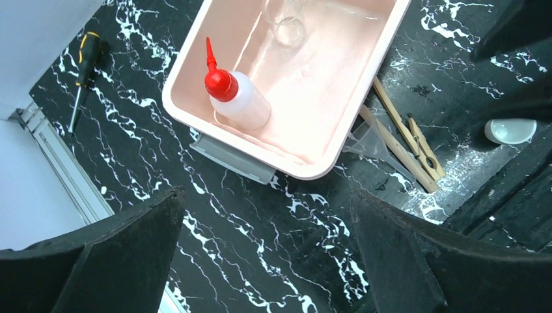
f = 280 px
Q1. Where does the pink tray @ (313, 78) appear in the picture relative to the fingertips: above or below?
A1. The pink tray @ (313, 78) appears above the fingertips in the picture.

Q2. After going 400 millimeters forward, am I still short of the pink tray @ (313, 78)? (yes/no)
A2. No.

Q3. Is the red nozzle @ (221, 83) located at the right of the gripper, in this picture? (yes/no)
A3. No.

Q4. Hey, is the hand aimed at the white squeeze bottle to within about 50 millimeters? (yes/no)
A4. No.

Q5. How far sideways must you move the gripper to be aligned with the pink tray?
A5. Best guess: 68 millimeters to the right.

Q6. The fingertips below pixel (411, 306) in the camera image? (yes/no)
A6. No.

